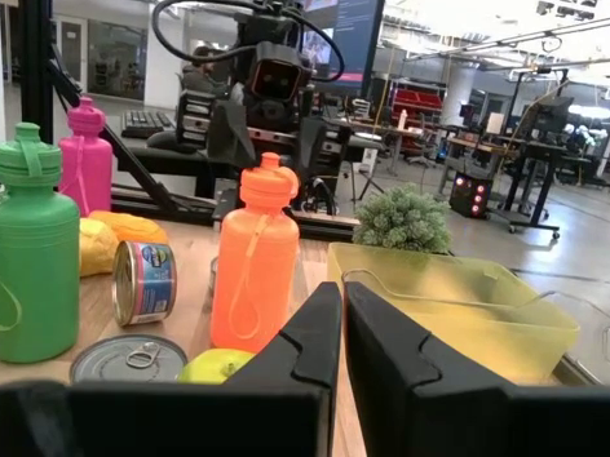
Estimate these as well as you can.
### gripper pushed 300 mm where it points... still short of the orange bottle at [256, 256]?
nope

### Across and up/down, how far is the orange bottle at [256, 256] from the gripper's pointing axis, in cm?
left: 4.8 / down: 8.8

